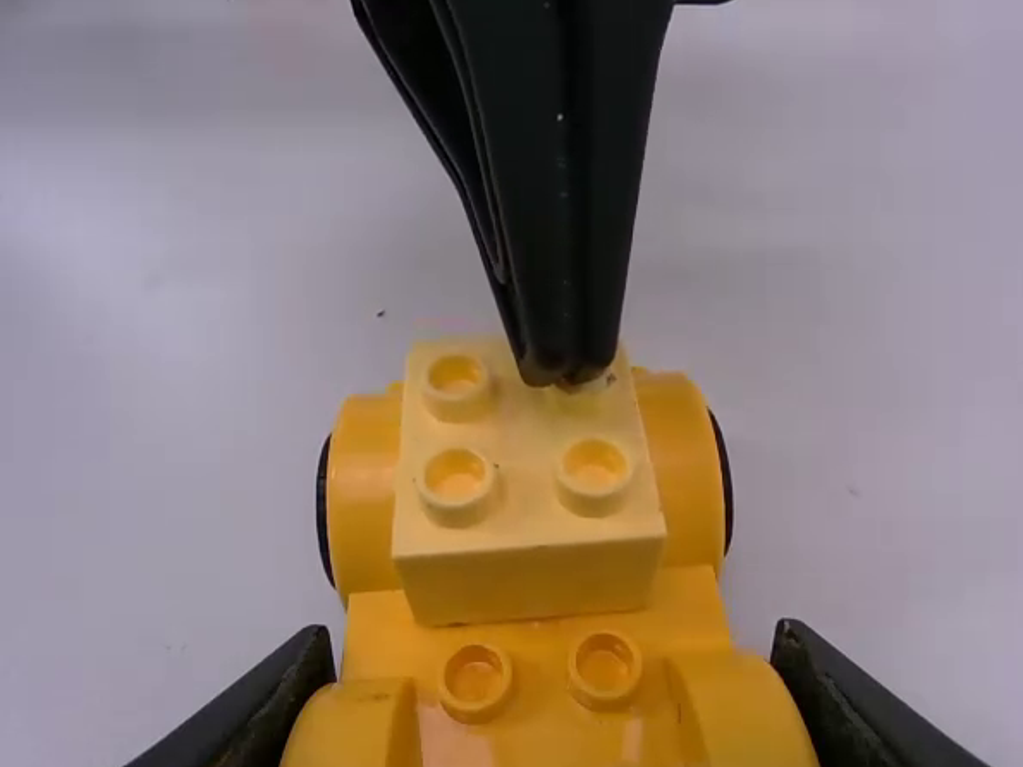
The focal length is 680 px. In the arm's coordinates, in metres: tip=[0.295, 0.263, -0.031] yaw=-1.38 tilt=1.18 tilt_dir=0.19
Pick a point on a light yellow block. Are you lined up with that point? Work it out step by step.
Light yellow block: at (525, 511)
Going straight down, the gripper lands at: (557, 662)
Offset right in the image ≈ -0.005 m
Offset up in the image ≈ 0.008 m
Image right, in the arm's axes = (cos(yaw), sin(yaw)) = (cos(-1.38), sin(-1.38)) = (0.190, -0.982)
Image up, in the arm's axes = (-sin(yaw), cos(yaw)) = (0.982, 0.190)
Move = offset right * image right + offset up * image up = -0.005 * (0.190, -0.982) + 0.008 * (0.982, 0.190) = (0.007, 0.006) m
New position = tip + move = (0.295, 0.263) + (0.007, 0.006) = (0.302, 0.269) m
Distance to move = sqrt(0.007^2 + 0.006^2) = 0.009 m
Lined up (within 0.02 m)? 0.009 < 0.02, so yes
